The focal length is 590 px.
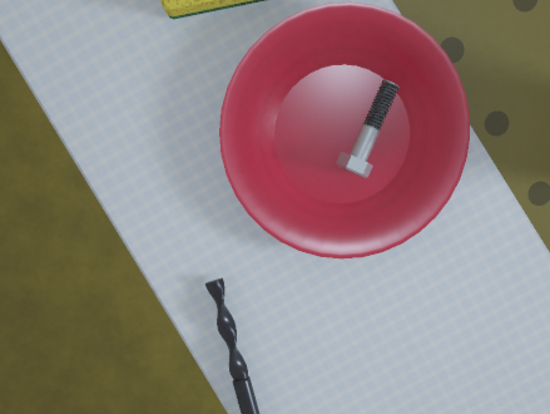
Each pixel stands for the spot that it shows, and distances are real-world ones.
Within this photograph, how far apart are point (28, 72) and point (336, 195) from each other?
202mm

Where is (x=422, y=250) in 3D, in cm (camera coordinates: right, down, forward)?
(9.6, 2.8, 37.9)

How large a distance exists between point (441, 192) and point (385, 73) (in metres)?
0.08

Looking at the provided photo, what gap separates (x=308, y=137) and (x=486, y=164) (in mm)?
116

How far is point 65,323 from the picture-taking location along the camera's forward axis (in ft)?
3.53

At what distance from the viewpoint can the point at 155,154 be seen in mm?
367

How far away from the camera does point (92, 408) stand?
109.4 centimetres

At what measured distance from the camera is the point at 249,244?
0.38m

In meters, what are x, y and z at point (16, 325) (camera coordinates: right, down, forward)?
(-0.478, 0.219, 1.074)

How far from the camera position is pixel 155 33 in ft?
1.18

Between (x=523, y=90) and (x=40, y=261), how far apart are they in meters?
0.92

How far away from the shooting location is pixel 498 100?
37.2 centimetres

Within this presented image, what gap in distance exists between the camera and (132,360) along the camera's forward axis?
1.09 metres

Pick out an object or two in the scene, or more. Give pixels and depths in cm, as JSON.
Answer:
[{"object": "bolt", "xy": [368, 132], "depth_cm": 35.1}, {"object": "plate", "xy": [322, 116], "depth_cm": 36.5}]

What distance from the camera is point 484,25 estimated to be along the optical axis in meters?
0.37
